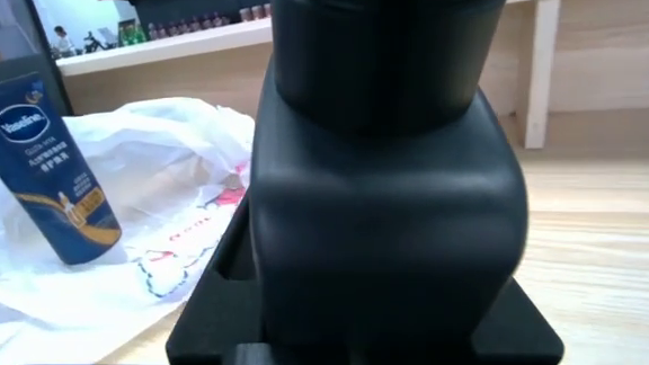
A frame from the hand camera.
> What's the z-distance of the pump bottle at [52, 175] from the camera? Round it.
31cm
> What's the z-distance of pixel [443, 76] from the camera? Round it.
5cm
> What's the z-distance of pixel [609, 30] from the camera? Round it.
40cm
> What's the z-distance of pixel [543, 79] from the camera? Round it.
37cm
